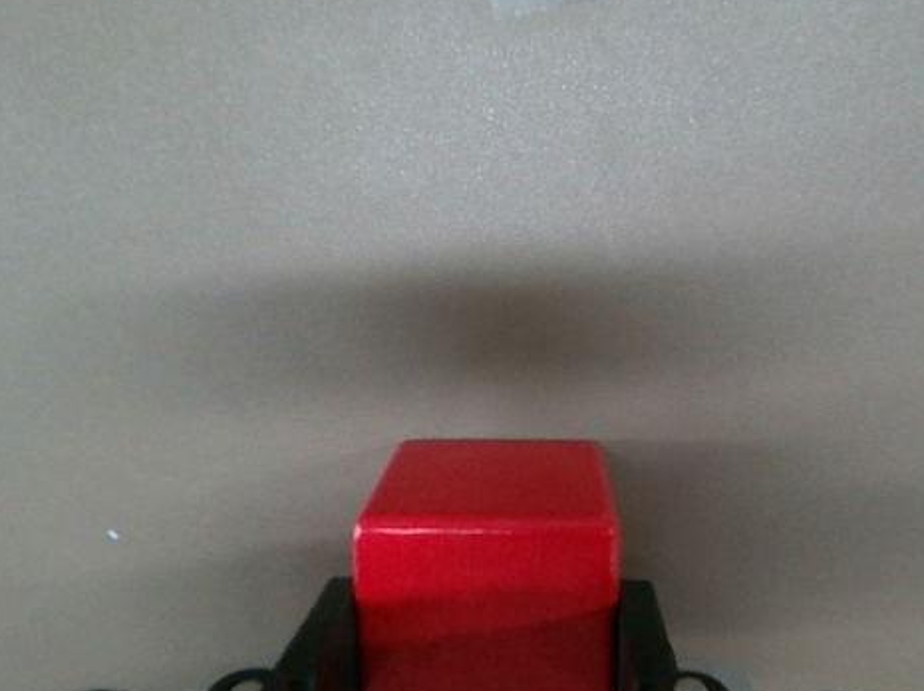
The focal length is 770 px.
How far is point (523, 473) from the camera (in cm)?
15.9
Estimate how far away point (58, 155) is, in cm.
16.6
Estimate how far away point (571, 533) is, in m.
0.139
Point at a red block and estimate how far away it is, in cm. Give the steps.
Pixel: (483, 539)
Endpoints: (356, 597), (616, 597)
Apparent size = 616 - 356 = 260 px
Physical size: about 4.8 cm
Depth = focal length * physical size / apparent size = 770 * 4.8 / 260 = 14.2 cm
